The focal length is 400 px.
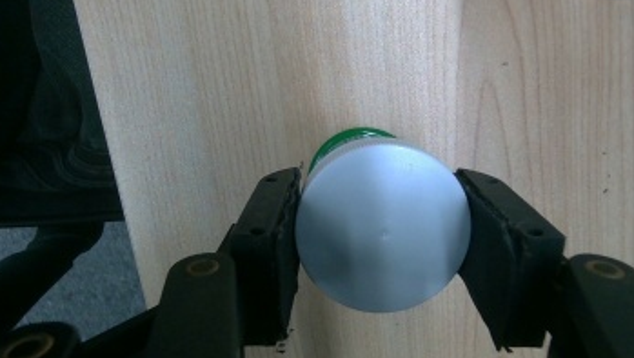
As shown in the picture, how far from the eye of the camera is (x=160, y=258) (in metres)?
0.150

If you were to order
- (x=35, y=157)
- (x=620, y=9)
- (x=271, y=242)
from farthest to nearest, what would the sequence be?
(x=35, y=157)
(x=620, y=9)
(x=271, y=242)

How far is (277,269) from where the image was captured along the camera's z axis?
2.83 inches

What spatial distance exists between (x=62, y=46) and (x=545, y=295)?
24.8cm

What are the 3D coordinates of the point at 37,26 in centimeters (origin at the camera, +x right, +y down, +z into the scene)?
(-14.4, -7.9, 21.1)

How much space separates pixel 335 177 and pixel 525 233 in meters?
0.036

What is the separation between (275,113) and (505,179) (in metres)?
0.086

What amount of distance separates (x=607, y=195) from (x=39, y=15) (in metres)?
0.273

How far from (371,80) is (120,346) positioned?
0.104 metres

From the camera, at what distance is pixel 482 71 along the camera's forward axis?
132 millimetres

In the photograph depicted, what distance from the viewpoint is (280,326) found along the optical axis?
76mm

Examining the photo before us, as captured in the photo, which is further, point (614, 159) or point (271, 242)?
point (614, 159)

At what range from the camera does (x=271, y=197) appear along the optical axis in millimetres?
86

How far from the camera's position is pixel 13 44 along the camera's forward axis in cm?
21.6

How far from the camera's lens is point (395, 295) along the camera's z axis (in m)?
0.081

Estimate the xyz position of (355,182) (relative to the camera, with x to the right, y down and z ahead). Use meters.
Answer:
(0.008, 0.001, 0.078)

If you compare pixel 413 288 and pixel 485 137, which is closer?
pixel 413 288

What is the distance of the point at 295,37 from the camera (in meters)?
0.132

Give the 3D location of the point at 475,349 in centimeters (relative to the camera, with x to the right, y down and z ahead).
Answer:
(6.3, 6.8, 15.4)

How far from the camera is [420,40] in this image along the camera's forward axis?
0.131 meters

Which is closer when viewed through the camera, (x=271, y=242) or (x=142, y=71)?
(x=271, y=242)

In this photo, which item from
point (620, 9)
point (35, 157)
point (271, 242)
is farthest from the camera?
point (35, 157)

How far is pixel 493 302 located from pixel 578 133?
0.094 metres
